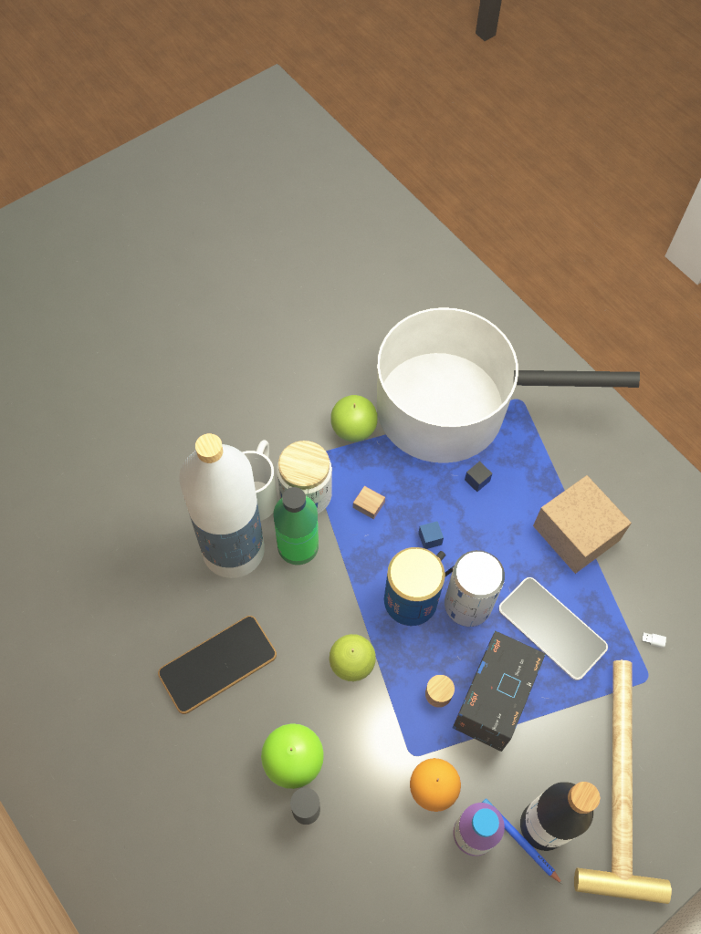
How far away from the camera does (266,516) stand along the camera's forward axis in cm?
142.7

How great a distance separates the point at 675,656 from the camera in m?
1.348

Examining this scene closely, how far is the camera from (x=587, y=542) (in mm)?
1350

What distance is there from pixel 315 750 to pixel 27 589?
46.6 cm

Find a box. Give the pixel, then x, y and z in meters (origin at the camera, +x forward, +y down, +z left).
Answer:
[580,524], at (1.362, 0.078, -0.315)

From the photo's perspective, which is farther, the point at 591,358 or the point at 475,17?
the point at 475,17

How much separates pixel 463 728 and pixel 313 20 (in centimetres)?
225.1

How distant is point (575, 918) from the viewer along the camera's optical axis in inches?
47.21

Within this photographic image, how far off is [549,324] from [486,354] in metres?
0.919

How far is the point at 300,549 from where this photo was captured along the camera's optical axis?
1350mm

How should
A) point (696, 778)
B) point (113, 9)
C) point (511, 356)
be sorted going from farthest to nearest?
point (113, 9)
point (511, 356)
point (696, 778)

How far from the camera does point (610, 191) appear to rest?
2560 millimetres

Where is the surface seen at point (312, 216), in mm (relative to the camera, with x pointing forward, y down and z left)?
(1684, -423, 64)

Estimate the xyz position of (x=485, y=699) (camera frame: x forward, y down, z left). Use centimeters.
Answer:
(123.6, 28.8, -16.7)

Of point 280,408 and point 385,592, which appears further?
point 280,408

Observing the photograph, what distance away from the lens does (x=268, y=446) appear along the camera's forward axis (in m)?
1.422

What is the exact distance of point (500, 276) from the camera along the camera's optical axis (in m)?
2.433

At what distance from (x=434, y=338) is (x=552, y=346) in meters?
0.196

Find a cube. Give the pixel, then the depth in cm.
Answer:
(478, 476), 143.5 cm
